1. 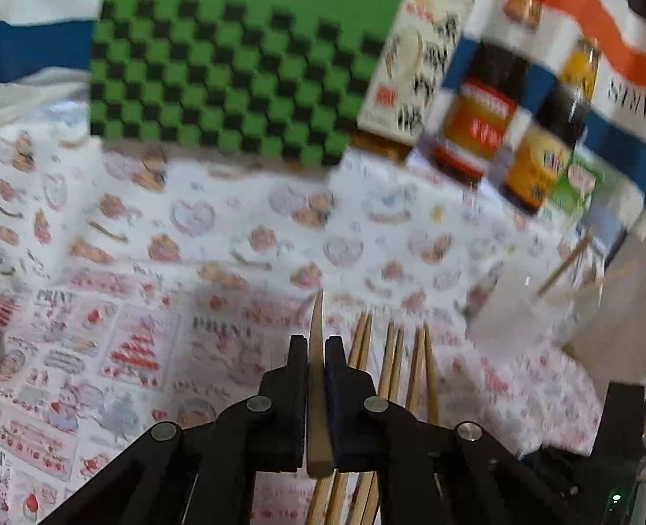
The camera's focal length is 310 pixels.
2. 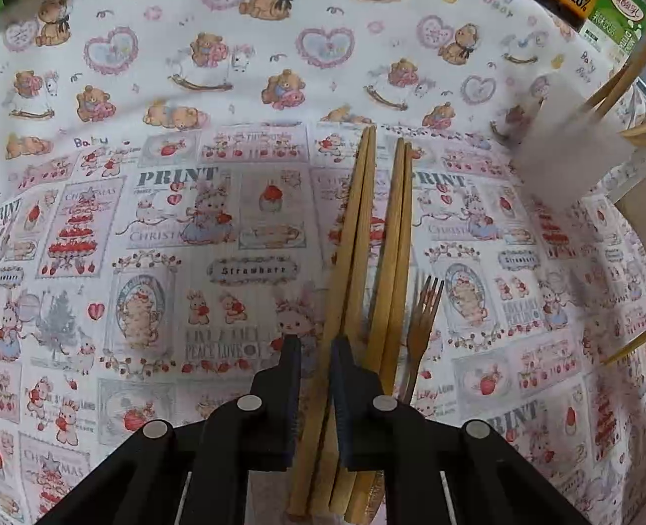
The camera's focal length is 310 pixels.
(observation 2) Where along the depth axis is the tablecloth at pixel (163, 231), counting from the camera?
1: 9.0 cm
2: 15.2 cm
2
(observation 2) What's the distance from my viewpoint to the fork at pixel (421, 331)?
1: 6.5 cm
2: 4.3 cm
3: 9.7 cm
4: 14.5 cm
4
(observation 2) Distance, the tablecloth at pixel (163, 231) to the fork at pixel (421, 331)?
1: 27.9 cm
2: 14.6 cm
2
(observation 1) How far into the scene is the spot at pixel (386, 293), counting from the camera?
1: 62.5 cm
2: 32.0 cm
2
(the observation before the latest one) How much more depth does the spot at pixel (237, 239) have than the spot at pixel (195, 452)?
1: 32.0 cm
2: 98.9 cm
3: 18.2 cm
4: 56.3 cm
3
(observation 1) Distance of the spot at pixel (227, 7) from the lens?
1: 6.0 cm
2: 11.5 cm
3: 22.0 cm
2
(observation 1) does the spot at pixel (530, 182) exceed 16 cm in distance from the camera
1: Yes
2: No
1
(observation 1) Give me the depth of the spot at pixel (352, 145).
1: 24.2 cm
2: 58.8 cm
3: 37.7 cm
1
